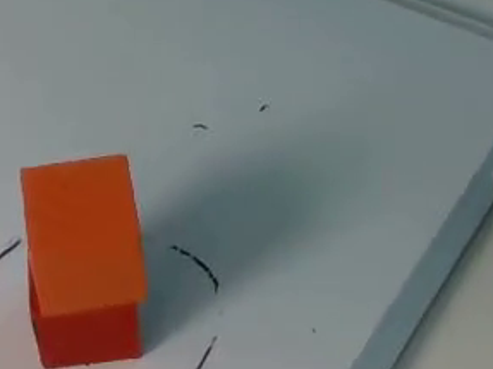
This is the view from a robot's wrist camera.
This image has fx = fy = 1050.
For a grab at the centre of this view, which way would the grab be too far relative to the whiteboard near (323,129), right or left?
A. right
B. left

B

Which half of the frame is the worse place to drop a tool that must not touch the orange cube near (86,275), left or right?
A. left
B. right

A

